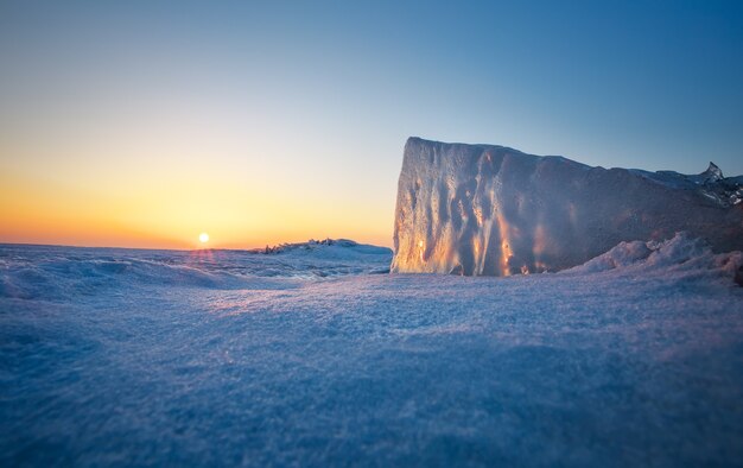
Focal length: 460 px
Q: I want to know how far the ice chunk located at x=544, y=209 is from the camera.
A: 157.1 cm
